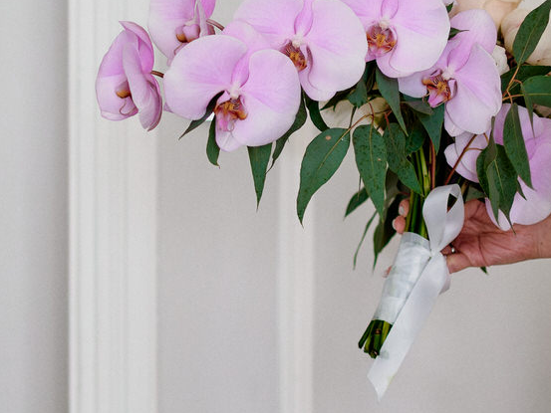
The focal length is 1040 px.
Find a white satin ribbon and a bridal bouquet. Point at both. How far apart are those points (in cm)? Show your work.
White satin ribbon: at (415, 281), depth: about 78.5 cm
Bridal bouquet: at (378, 100), depth: about 79.0 cm
Offset in the image plane: about 14.0 cm
Depth offset = 79.0 - 78.5 = 0.5 cm
Distance = sqrt(offset in the image plane^2 + depth offset^2) = sqrt(14.0^2 + 0.5^2) = 14.0 cm
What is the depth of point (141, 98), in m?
0.81
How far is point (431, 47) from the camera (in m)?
0.72
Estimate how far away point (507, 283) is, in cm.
112.8
